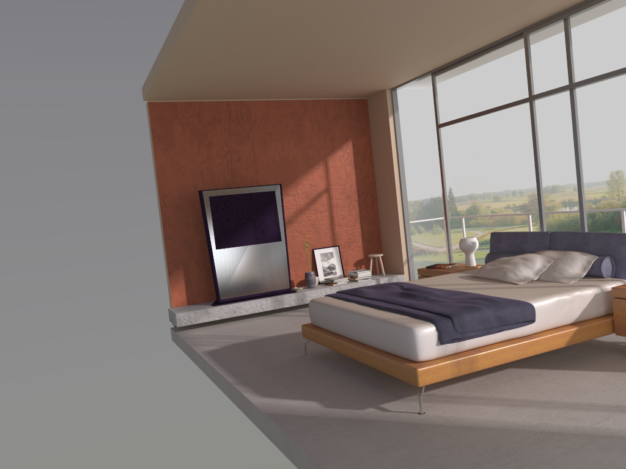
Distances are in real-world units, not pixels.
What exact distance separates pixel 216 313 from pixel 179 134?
2.56 metres

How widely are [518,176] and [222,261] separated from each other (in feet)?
64.1

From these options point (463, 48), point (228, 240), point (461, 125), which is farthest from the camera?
point (461, 125)

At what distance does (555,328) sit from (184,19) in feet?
13.2

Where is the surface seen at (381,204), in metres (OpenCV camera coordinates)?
(1.12, -0.49, 8.87)

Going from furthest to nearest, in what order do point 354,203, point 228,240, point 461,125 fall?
1. point 461,125
2. point 354,203
3. point 228,240

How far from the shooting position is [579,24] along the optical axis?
600 centimetres

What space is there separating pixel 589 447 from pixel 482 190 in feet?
73.4

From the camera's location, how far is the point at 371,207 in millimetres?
8906

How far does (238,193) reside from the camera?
7.58 meters

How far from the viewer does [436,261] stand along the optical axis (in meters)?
25.0

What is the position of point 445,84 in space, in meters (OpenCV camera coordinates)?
(5.93, -6.73, 24.30)

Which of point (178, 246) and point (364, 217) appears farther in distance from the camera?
point (364, 217)

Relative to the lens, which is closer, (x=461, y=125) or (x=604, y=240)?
(x=604, y=240)

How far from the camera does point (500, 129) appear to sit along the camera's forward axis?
23.8m

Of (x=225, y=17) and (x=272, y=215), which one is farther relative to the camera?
(x=272, y=215)

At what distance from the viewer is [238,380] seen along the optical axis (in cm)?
480

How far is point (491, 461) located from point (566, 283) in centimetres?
230

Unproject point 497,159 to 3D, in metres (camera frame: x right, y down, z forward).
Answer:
(8.17, -3.31, 23.96)

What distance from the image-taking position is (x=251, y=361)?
17.7 feet

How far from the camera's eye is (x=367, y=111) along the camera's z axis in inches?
350

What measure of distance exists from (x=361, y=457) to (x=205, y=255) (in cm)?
513

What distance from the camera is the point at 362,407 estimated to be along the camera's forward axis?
3.85 meters
